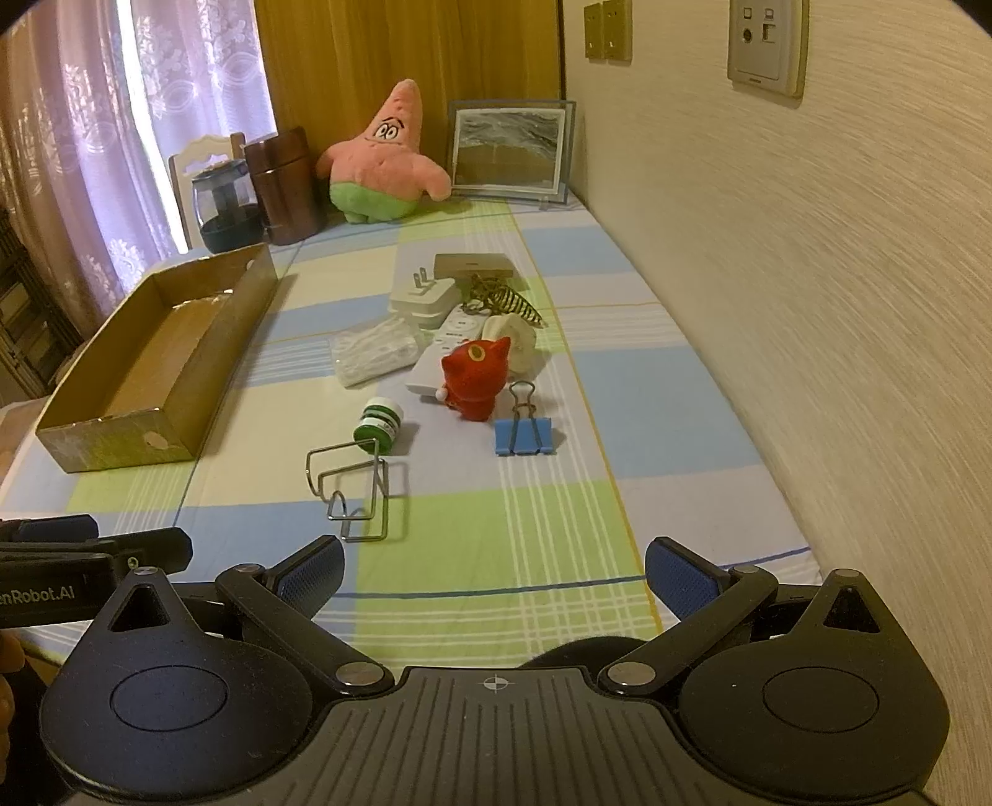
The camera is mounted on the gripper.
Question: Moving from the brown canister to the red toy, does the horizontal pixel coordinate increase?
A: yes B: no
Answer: A

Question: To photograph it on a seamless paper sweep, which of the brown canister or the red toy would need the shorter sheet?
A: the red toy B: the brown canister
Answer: A

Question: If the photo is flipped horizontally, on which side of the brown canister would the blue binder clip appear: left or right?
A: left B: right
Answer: A

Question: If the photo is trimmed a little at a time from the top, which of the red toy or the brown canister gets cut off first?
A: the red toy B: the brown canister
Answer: B

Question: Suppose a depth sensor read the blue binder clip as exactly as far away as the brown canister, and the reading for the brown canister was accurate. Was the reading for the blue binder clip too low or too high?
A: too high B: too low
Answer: A

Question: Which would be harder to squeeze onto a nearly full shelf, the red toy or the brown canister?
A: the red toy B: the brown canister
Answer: B

